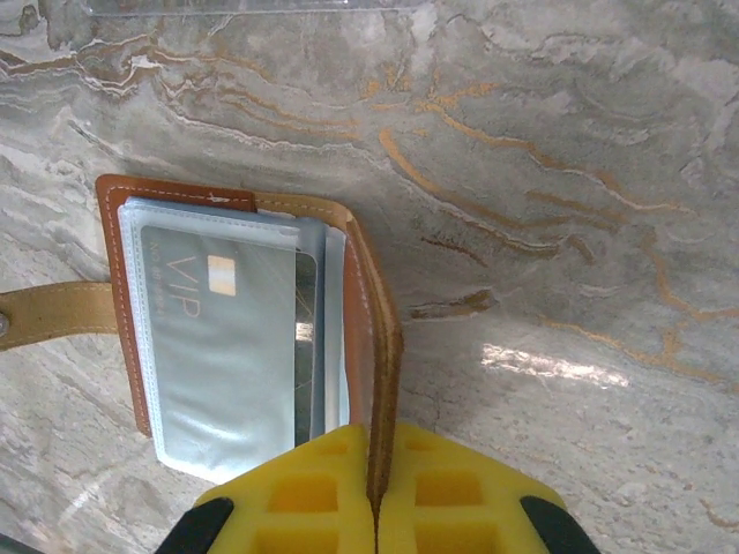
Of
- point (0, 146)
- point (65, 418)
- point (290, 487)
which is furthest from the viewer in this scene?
point (65, 418)

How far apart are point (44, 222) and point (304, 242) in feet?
0.40

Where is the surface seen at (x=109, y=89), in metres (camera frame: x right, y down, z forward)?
(-0.082, -0.059, 0.140)

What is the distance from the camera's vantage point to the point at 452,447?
0.08 meters

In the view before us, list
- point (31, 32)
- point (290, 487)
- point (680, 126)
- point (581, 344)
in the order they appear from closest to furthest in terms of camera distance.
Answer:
point (290, 487)
point (680, 126)
point (581, 344)
point (31, 32)

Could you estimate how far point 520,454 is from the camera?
0.13m

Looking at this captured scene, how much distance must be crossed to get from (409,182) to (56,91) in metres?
0.12

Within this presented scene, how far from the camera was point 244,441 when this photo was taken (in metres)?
0.14

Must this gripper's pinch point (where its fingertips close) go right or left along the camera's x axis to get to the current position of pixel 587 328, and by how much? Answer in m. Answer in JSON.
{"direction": "right", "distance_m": 0.053}

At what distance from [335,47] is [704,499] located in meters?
0.15

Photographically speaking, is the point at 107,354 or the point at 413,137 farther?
the point at 107,354

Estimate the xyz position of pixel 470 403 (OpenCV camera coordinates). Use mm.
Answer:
(29, 37, 131)

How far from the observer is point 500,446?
0.13 metres

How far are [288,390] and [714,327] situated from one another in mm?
109

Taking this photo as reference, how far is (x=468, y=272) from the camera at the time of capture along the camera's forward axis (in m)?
0.12

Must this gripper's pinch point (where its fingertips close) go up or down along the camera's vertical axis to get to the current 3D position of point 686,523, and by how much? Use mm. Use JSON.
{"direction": "down", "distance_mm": 31}

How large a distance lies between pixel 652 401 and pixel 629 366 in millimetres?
11

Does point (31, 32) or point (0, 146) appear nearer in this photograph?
point (31, 32)

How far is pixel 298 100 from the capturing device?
12.0 cm

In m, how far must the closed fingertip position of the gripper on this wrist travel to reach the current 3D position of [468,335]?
0.04

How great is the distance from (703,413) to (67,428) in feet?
0.82

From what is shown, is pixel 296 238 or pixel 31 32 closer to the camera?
pixel 296 238

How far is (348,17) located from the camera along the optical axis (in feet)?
0.36

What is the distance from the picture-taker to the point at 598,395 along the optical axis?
11.7 cm

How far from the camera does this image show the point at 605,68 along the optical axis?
9.4 cm

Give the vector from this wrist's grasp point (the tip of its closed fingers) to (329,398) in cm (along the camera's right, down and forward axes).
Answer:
(-1.3, 0.0, 3.8)

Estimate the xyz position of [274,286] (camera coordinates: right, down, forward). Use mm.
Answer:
(-26, 2, 121)
